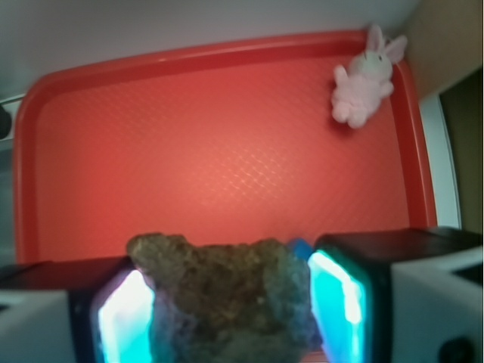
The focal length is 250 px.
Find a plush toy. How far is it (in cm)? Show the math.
Location: (361, 87)
Edge pixels: (351, 61), (389, 94)
Apparent size = √((389 - 351)² + (94 - 61)²) = 50 px
Actual size ≈ 4.5 cm
Distance from the camera = focal length · actual size / apparent size = 250 · 4.5 / 50 = 22.5 cm
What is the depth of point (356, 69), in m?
0.215
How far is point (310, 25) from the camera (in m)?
0.230
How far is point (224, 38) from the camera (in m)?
0.243
